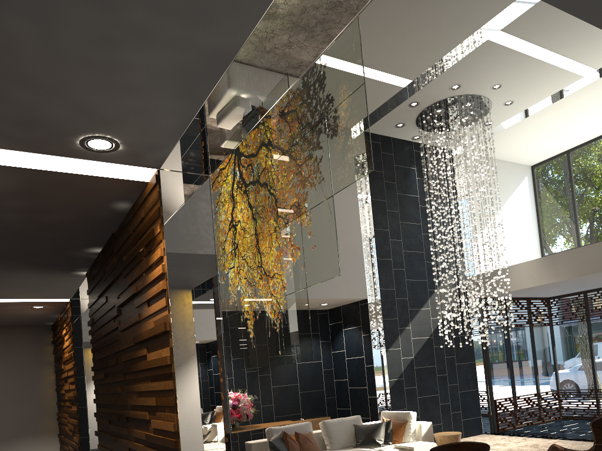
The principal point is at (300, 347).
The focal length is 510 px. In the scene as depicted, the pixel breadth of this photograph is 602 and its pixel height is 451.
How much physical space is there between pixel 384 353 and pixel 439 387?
1480mm

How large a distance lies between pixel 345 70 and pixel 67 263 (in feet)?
10.0

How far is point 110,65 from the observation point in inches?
75.6

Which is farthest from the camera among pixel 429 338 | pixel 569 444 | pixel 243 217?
pixel 429 338

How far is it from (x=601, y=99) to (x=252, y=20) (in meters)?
9.68

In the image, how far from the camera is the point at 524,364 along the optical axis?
11.1 m

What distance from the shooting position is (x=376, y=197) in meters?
9.42

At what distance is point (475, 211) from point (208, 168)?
9.12m

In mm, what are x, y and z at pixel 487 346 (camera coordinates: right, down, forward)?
(3868, -8, 10505)

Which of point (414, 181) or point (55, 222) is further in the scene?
point (414, 181)

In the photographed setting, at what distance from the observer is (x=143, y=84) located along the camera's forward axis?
2065 mm

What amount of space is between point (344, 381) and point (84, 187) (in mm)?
7294

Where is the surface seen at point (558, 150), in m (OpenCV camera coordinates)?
(5.66, -4.32, 11.14)

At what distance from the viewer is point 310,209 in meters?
3.81

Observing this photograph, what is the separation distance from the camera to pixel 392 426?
7479mm

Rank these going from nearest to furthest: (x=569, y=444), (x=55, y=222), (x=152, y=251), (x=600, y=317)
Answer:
1. (x=152, y=251)
2. (x=55, y=222)
3. (x=569, y=444)
4. (x=600, y=317)

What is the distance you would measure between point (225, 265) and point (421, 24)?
4.28 metres

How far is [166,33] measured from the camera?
5.83ft

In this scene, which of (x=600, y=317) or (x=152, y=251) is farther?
(x=600, y=317)

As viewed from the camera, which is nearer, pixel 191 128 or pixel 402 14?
pixel 191 128

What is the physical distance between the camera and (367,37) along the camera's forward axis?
6732mm

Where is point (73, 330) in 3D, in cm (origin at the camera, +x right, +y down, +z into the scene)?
(-295, -21, 659)

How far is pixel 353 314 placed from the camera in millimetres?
9492
